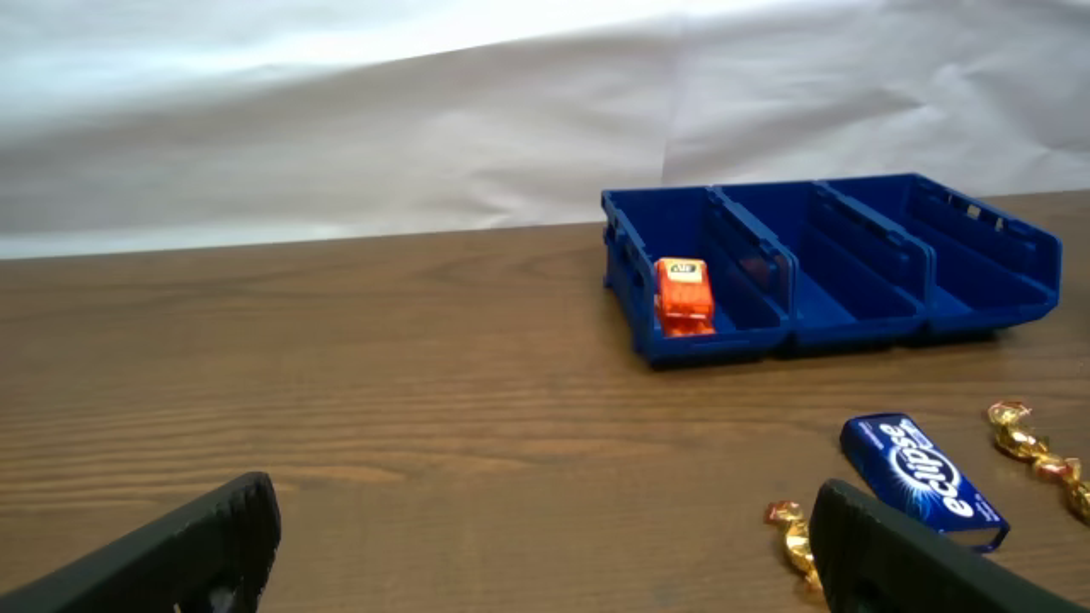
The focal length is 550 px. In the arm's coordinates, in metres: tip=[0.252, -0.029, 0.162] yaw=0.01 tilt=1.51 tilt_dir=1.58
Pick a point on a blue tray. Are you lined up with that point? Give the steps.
Blue tray: at (869, 261)
Spot straight below the gripper: below the picture
Gap right in the picture ≈ 0.239 m
Gap up in the picture ≈ 0.341 m
Picture right, in the arm's axes = (cos(yaw), sin(yaw)) = (cos(0.01), sin(0.01)) = (1.000, 0.010)
Picture up, in the arm's axes = (-sin(yaw), cos(yaw)) = (-0.010, 1.000)
Move = gap right × picture right + gap up × picture up = 0.239 × (1.000, 0.010) + 0.341 × (-0.010, 1.000) = (0.236, 0.343) m
Target = tip + move = (0.252, -0.029) + (0.236, 0.343) = (0.488, 0.314) m
Distance to move = √(0.236² + 0.343²) = 0.416 m
Lined up (within 0.02 m)? 0.416 ≥ 0.02, so no
